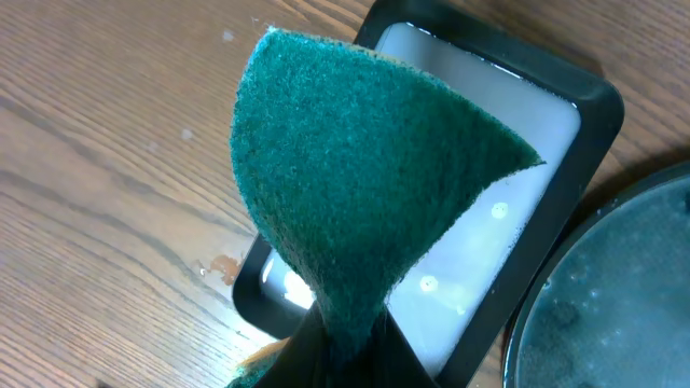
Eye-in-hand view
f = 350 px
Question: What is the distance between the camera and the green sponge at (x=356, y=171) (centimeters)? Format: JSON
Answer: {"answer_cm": 7.2}

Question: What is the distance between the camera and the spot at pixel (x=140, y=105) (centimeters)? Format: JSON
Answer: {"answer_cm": 30.6}

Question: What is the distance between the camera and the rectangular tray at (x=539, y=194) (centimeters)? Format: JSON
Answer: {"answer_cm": 27.3}

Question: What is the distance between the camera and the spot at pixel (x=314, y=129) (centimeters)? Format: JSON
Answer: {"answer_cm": 7.4}

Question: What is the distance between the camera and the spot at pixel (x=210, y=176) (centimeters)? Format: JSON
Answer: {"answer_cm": 30.3}

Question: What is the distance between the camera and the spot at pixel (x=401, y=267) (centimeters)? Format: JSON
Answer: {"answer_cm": 7.4}

